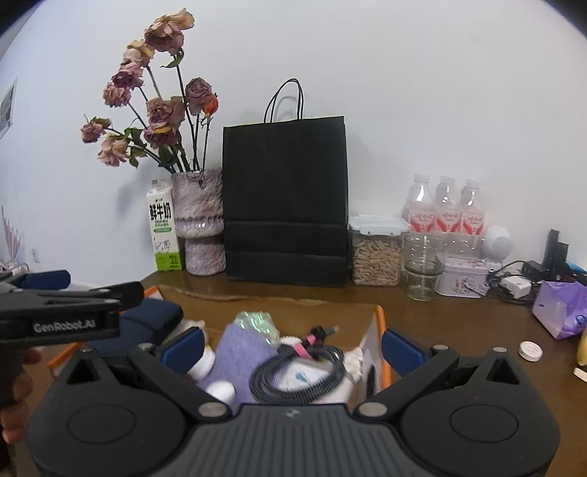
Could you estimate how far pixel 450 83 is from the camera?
44.4 centimetres

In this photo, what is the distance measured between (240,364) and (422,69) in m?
0.676

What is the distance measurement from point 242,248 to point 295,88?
39.1 cm

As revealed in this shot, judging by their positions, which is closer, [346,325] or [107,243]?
[346,325]

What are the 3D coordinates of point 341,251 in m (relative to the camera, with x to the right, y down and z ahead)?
(0.091, -0.026, 0.526)

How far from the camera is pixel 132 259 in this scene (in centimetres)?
82.8

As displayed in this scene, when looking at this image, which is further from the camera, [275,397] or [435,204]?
[435,204]

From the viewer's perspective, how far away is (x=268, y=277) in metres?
0.582

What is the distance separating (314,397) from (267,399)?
4.1 centimetres

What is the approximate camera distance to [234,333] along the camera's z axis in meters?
0.313

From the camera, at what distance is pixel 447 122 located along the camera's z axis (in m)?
0.482

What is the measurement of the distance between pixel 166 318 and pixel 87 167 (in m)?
0.879

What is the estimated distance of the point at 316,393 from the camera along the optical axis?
7.99 inches

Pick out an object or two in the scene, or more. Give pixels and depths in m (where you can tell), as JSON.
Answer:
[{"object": "milk carton", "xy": [163, 227], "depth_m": 0.630}, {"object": "open box", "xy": [377, 329]}, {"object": "coiled cable", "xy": [297, 371]}]

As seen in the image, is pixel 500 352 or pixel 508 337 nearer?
pixel 500 352

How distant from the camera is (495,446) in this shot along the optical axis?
3.4 centimetres

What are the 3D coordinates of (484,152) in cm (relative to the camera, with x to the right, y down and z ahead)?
(44.1, -26.2, 48.0)

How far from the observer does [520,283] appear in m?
0.445
